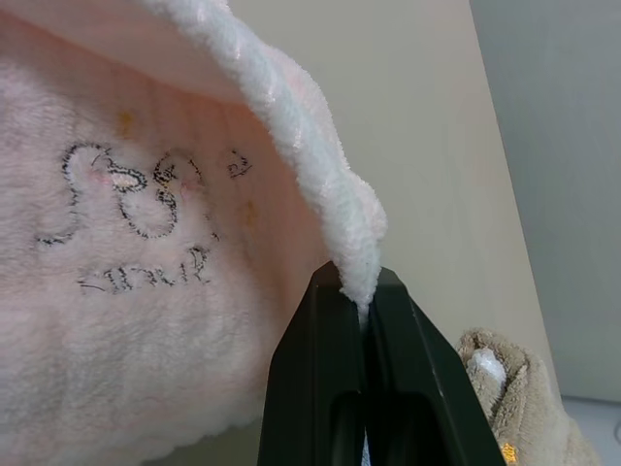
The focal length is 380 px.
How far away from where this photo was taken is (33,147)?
0.077 m

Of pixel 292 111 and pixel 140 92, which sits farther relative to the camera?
pixel 140 92

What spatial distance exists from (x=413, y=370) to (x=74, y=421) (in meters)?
0.066

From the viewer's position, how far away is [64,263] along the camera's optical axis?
3.08 inches

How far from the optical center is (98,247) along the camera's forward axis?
0.084m

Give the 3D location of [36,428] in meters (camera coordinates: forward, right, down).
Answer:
(0.070, -0.050, 0.036)

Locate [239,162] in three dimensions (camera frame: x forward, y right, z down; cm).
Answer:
(10.8, -1.9, -2.0)

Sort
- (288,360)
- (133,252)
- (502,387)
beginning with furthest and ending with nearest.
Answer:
(502,387) > (133,252) > (288,360)

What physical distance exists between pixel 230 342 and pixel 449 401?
0.058 m

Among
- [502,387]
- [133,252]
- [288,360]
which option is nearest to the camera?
[288,360]

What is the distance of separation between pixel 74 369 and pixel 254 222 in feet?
0.182

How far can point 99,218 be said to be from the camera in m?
0.085

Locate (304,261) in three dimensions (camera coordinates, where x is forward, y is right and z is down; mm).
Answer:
(103, 0, 8)

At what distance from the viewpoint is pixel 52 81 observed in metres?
0.080

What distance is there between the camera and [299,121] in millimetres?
66

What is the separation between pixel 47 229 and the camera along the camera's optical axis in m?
0.077

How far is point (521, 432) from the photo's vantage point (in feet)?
0.479

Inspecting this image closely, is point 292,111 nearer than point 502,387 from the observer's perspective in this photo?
Yes

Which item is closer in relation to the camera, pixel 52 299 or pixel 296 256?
pixel 52 299

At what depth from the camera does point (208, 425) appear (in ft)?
0.313

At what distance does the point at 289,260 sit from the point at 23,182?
0.063 m
